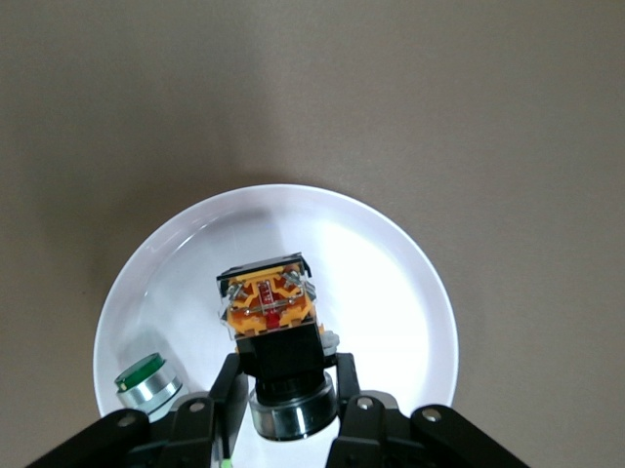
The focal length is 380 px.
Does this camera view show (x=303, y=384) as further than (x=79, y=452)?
Yes

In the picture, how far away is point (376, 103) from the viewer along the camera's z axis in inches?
7.94

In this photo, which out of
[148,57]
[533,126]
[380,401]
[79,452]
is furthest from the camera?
[533,126]

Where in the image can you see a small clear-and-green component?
(147, 382)

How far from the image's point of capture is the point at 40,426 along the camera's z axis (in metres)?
0.200

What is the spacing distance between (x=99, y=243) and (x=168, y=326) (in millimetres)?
56

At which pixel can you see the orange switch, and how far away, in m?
[271, 310], 0.137 m

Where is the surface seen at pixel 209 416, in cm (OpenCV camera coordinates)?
(-3.1, 5.3, 11.0)

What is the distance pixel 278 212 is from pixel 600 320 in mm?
202

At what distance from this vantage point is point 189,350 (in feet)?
0.651

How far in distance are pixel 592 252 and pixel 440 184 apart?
0.333 feet

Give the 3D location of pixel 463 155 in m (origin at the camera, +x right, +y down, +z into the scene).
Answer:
(0.082, -0.044, 0.208)

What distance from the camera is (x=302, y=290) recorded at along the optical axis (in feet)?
0.458

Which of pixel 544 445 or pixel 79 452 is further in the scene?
pixel 544 445

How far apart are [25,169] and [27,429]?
0.450ft

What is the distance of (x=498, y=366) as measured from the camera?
8.70 inches

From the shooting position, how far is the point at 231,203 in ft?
0.612

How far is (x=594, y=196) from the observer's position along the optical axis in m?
0.217

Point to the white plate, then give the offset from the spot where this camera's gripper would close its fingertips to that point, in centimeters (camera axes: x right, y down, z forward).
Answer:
[391, 292], offset (5.2, -2.9, 3.9)

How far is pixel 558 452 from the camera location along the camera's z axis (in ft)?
0.751
